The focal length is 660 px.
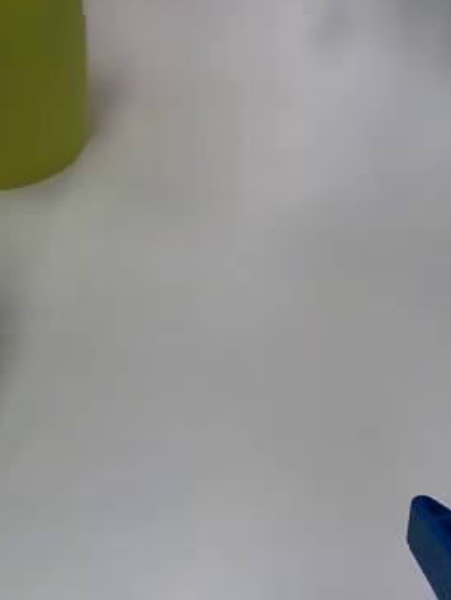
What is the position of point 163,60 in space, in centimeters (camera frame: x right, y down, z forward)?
(-6.4, -24.5, 67.9)

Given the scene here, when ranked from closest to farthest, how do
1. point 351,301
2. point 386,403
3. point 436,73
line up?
1. point 386,403
2. point 351,301
3. point 436,73

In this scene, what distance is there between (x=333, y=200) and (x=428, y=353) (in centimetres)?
15.9

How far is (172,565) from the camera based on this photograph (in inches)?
15.02

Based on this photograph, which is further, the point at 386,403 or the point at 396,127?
the point at 396,127

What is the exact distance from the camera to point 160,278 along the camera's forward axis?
1.676 ft

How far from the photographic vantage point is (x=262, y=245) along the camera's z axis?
0.531m

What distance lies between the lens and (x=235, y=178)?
0.576 metres

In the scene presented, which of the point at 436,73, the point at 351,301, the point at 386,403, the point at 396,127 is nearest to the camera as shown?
the point at 386,403

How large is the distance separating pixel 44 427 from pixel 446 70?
512 millimetres

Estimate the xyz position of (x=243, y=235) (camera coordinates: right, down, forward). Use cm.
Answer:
(1.4, -5.2, 53.8)

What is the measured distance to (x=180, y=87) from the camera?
2.142ft

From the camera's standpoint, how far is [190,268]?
51.7cm

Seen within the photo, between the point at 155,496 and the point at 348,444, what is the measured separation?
0.130 m

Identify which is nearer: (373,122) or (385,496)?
(385,496)

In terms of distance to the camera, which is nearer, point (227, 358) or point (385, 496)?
point (385, 496)

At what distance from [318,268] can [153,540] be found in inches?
9.55

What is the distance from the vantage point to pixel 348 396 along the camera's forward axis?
0.452 metres

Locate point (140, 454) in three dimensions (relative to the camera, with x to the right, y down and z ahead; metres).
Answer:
(-0.056, 0.102, 0.423)

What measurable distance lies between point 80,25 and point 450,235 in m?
0.336

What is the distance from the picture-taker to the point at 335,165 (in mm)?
586

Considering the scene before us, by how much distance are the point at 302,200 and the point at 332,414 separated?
0.199 m

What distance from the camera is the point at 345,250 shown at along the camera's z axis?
20.82 inches
